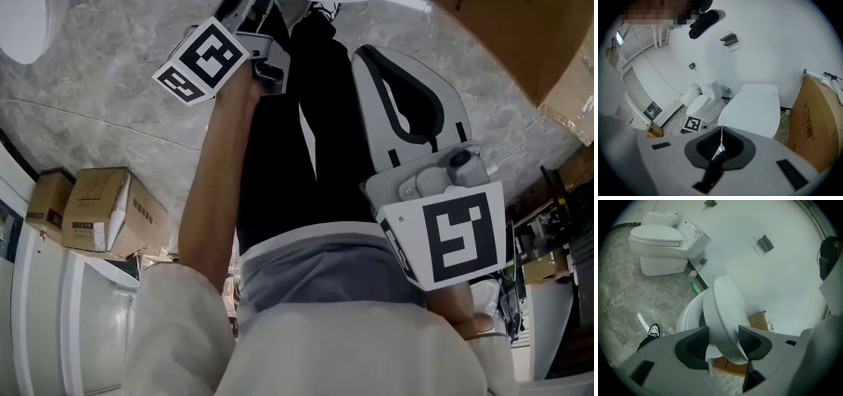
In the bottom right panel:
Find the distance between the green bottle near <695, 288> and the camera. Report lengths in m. Depth: 0.757 meters.
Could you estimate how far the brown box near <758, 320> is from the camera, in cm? I'd estimate 68.6 centimeters.
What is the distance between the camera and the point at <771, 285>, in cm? Estimated at 59.2 centimeters.
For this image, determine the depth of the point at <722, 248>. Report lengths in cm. Estimated at 59.0 centimeters.
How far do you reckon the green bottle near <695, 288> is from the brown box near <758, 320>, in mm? It's about 988 millimeters.
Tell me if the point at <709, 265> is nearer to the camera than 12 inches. No
